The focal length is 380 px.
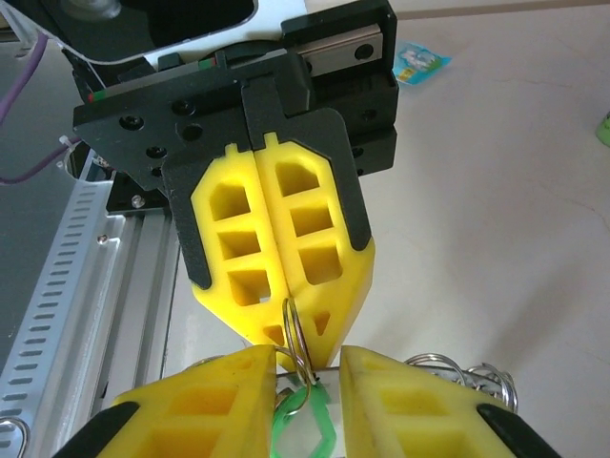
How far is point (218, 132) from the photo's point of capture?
11.1cm

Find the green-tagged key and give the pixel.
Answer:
[303,426]

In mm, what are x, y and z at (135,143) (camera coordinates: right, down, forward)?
(-53, -27, 119)

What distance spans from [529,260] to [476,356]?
0.358ft

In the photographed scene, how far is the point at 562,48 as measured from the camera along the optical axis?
1.748ft

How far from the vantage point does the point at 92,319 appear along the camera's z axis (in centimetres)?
32.4

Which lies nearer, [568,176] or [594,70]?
[568,176]

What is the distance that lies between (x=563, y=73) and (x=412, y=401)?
23.14 inches

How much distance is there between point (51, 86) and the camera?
53.7cm

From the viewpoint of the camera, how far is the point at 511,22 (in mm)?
580

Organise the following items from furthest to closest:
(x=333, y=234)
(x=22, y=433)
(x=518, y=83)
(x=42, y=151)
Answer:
1. (x=518, y=83)
2. (x=42, y=151)
3. (x=22, y=433)
4. (x=333, y=234)

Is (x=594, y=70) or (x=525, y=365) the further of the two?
(x=594, y=70)

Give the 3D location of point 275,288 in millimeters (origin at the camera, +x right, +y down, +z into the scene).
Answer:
(-7, 16, 101)

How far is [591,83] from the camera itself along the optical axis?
481 millimetres

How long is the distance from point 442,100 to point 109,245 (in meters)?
0.425

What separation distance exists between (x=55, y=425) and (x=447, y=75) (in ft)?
1.864

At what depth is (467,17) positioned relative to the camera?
0.595 metres

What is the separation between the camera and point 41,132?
47.7cm
